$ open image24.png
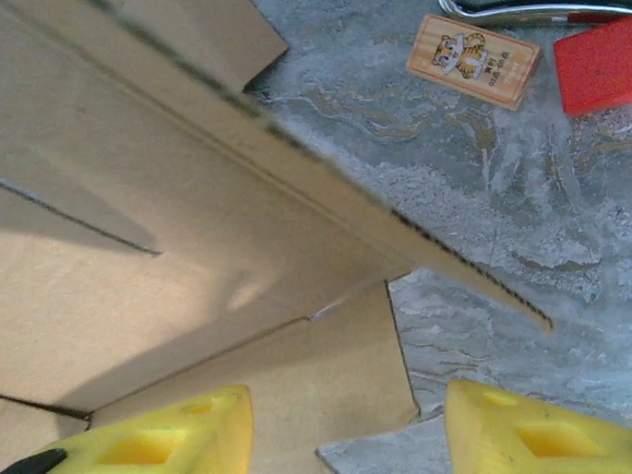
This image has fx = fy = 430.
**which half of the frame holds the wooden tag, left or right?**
right

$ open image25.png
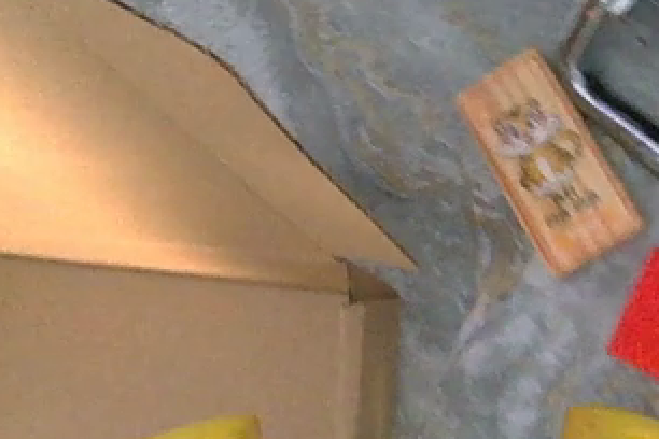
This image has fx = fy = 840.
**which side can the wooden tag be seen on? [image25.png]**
right

